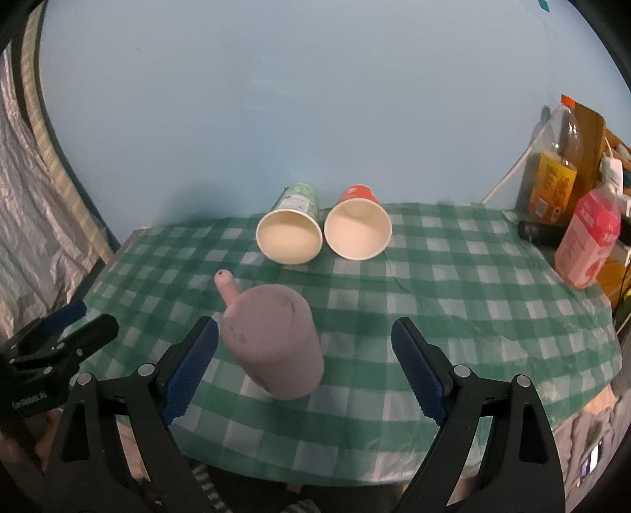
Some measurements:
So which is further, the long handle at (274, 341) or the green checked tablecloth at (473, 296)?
the green checked tablecloth
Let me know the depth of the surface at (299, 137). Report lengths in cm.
Close to 35.3 cm.
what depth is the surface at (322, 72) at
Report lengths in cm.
Its depth is about 27.7 cm.
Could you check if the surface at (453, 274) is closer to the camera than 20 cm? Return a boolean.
False
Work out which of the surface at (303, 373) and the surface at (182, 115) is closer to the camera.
Closer: the surface at (303, 373)
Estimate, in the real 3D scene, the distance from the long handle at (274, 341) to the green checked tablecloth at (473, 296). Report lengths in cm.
It comes to 25.2 cm.
